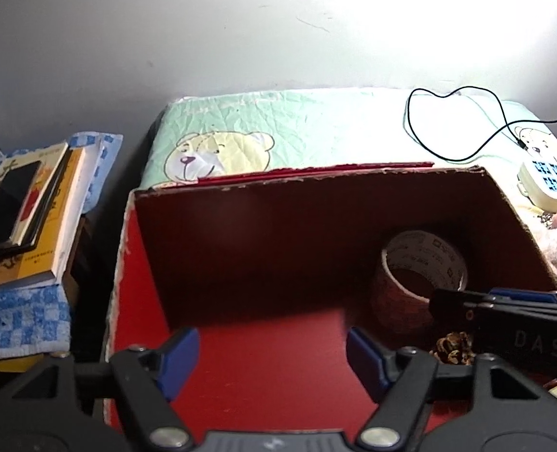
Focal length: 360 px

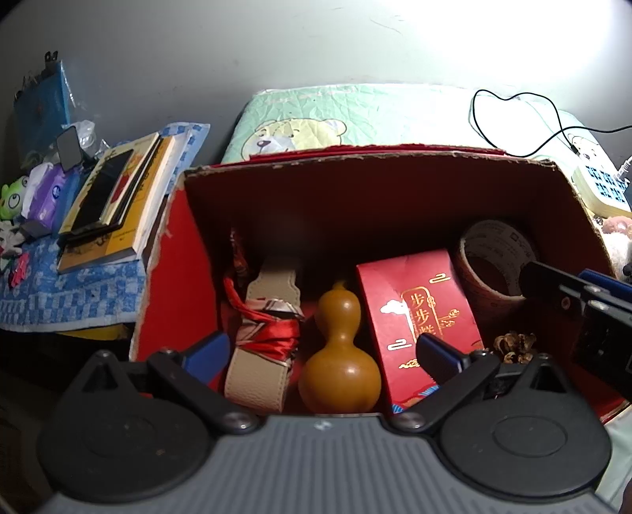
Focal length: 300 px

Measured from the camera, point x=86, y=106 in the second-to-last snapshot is 56.5 centimetres away.
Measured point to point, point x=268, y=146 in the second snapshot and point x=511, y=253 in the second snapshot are 33.3 centimetres apart.
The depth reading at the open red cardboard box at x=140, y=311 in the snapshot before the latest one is 22.0 centimetres.
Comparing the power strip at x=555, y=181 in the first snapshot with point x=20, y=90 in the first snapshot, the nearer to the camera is the power strip at x=555, y=181 in the first snapshot.
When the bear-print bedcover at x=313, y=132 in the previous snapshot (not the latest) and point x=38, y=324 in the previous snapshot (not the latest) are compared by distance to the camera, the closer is point x=38, y=324 in the previous snapshot (not the latest).
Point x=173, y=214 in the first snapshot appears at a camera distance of 25.0 centimetres.
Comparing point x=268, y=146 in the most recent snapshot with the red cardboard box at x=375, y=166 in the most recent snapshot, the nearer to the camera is the red cardboard box at x=375, y=166 in the most recent snapshot.
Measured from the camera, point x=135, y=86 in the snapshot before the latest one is 56.0 centimetres away.
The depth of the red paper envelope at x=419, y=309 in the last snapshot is 20.3 centimetres.
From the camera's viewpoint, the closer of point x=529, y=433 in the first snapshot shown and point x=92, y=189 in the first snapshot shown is point x=529, y=433 in the first snapshot shown.
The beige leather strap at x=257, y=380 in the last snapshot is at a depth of 19.1 centimetres.
